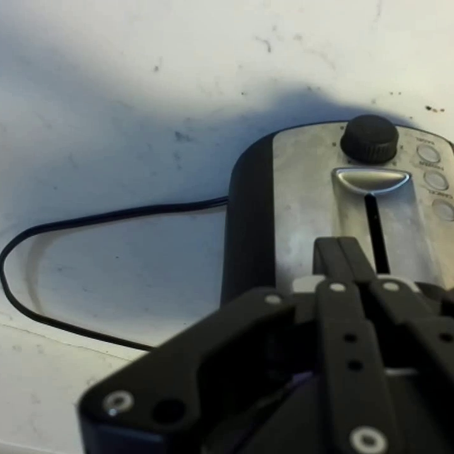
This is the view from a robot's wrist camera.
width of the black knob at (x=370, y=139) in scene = 2.7 cm
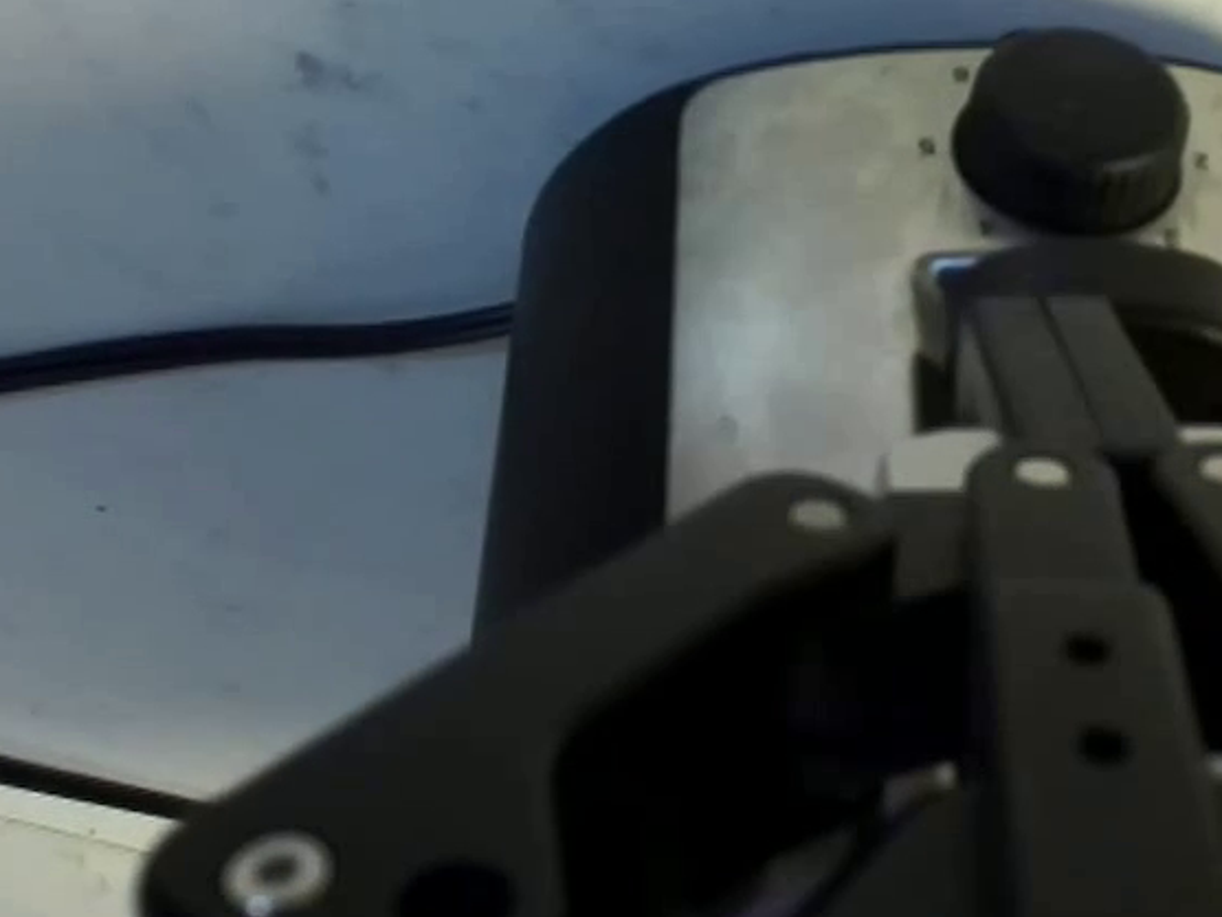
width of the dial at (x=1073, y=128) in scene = 2.8 cm
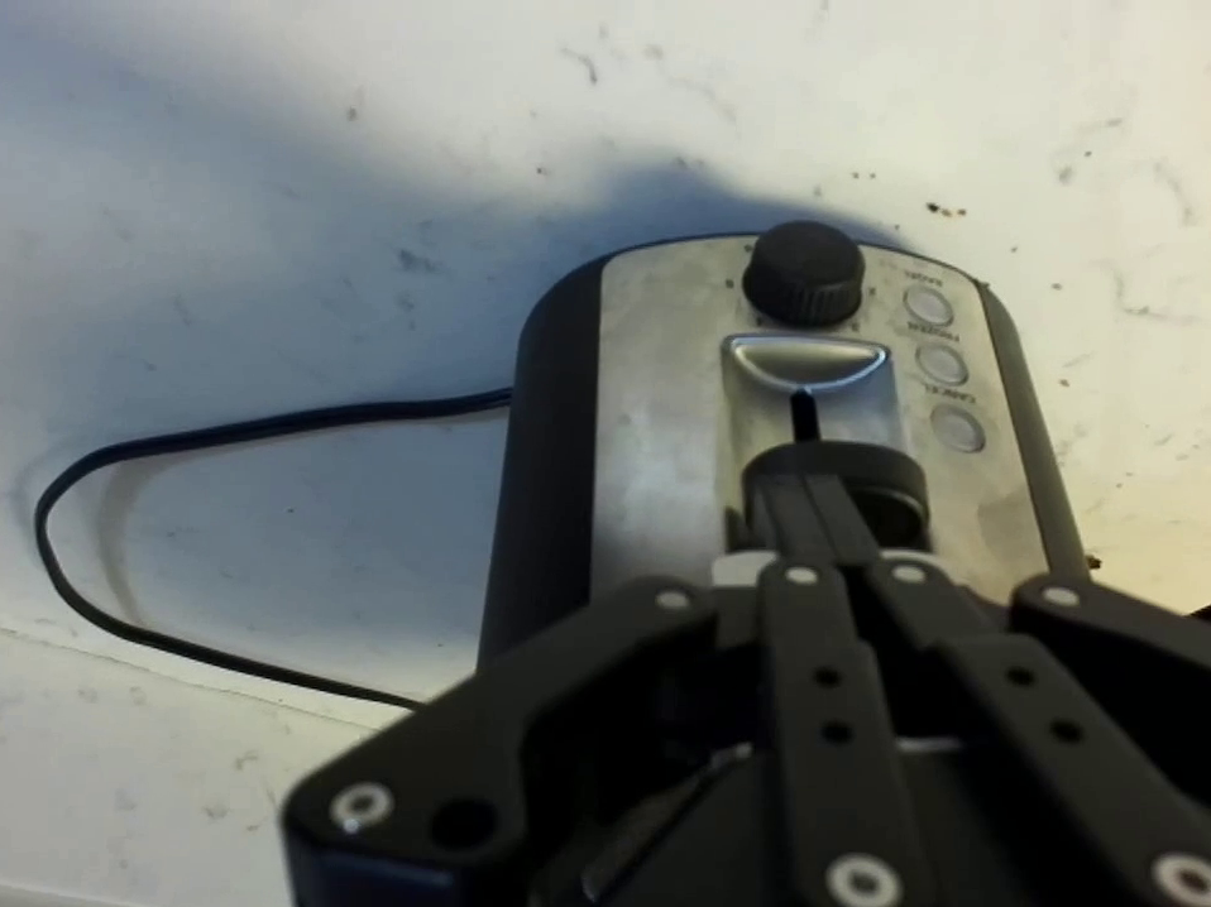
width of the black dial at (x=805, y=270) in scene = 2.8 cm
